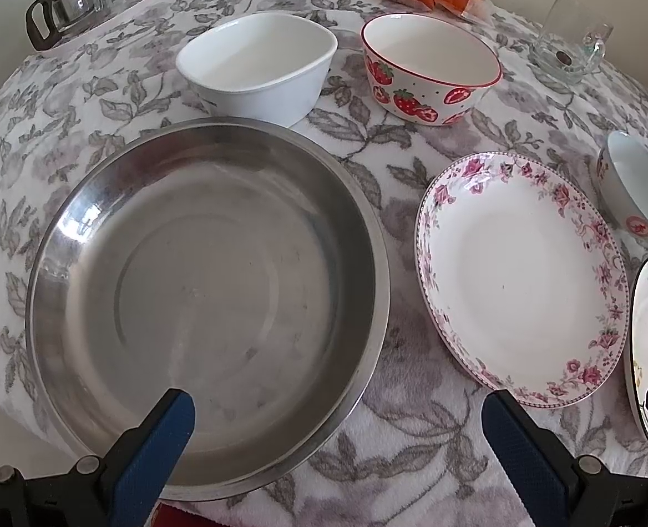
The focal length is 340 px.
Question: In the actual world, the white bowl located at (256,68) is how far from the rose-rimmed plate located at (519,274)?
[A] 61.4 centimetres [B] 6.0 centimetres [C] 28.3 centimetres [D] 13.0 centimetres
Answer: C

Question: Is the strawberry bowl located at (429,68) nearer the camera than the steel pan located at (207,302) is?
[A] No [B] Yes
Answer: A

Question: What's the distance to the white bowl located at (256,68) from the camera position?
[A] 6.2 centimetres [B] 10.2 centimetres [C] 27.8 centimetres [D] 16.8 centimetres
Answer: C

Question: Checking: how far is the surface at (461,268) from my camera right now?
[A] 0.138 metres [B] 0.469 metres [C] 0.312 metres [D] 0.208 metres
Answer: D

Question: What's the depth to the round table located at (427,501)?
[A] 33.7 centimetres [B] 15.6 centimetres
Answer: B

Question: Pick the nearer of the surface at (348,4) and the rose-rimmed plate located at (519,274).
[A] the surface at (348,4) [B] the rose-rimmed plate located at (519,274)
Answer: B

